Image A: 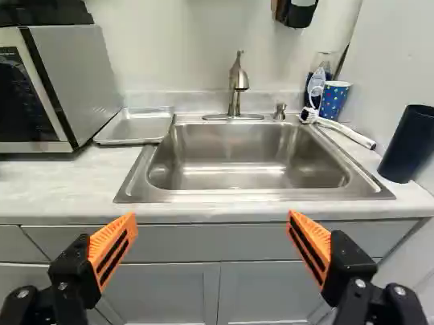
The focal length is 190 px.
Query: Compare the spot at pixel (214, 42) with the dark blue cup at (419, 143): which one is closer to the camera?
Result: the dark blue cup at (419, 143)
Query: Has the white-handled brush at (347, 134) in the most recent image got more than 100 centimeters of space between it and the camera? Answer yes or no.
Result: no
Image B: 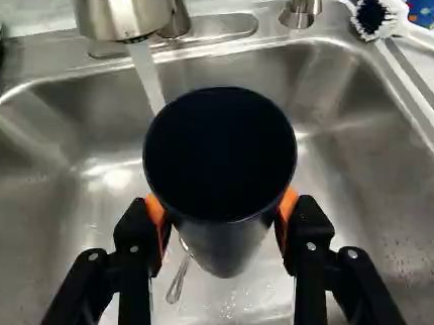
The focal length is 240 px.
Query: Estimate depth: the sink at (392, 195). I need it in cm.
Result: 33.1 centimeters
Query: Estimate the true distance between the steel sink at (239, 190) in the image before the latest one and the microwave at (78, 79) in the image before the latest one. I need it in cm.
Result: 54.7 centimeters
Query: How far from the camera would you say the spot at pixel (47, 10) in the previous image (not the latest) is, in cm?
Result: 45.9 centimeters
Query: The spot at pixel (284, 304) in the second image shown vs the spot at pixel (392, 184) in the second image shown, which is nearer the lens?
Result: the spot at pixel (392, 184) in the second image shown
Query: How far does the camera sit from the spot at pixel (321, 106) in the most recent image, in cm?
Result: 42.4 centimeters
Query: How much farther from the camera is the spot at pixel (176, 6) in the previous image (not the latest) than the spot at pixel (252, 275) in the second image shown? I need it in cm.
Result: 26.9 centimeters
